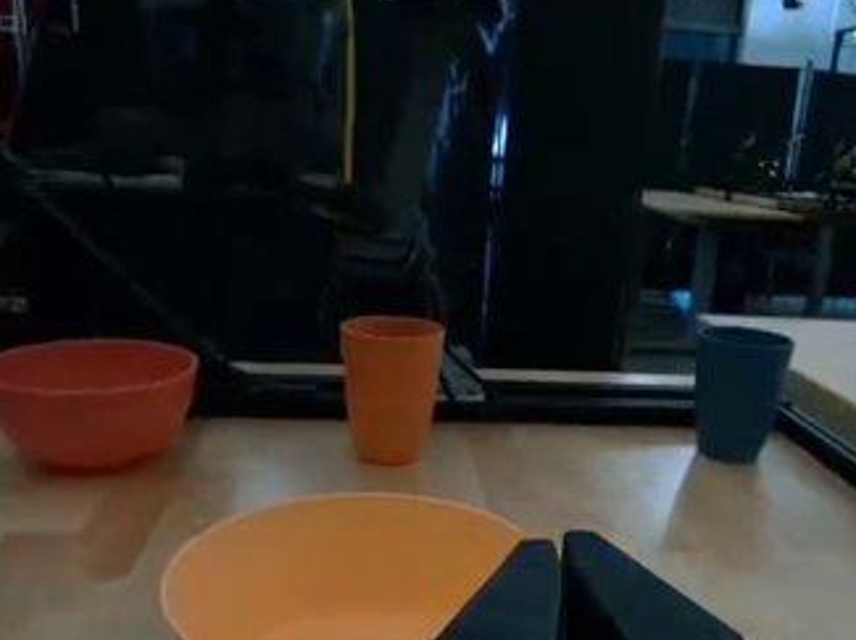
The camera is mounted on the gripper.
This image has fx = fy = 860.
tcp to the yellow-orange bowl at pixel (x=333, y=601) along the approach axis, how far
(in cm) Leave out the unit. 28
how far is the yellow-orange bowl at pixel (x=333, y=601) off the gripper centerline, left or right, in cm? left by 8
